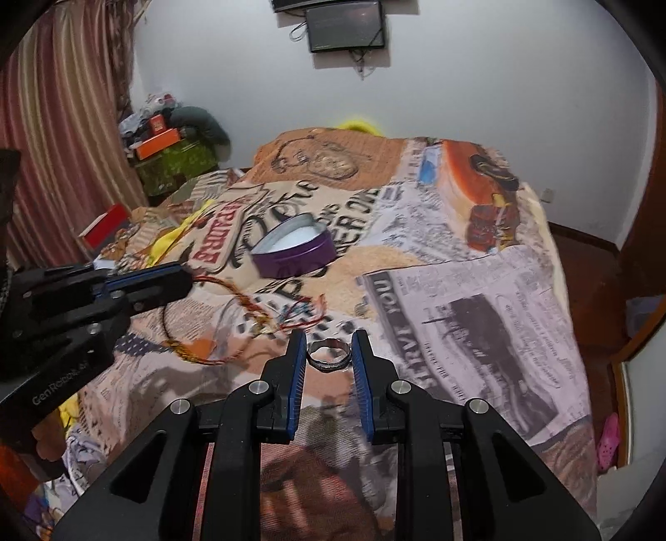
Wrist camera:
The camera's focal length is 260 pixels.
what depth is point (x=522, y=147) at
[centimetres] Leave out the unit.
97.7
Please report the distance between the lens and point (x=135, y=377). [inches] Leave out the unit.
7.1
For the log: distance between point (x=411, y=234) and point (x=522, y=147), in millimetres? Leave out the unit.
1363
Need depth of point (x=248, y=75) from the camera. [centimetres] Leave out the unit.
117.6
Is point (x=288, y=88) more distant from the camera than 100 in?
no
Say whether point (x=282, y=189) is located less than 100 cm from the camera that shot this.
yes
